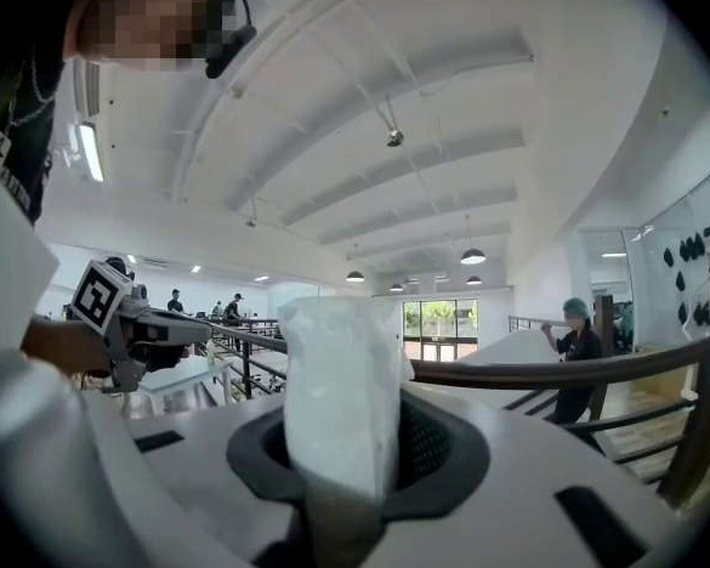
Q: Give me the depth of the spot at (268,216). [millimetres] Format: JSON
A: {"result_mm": 4240}
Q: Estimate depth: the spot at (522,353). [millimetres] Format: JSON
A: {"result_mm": 1266}
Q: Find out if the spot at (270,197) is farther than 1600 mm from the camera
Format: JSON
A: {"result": true}
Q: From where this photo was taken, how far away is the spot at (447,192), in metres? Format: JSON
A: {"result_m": 3.320}
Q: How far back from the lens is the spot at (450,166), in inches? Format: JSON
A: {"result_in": 102.9}
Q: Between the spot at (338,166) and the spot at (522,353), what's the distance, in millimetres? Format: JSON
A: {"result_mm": 3654}
